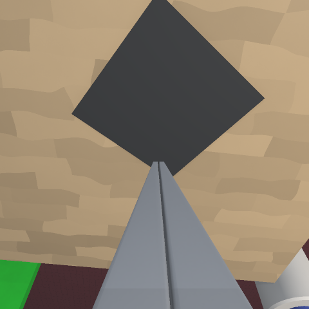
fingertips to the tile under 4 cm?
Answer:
No.
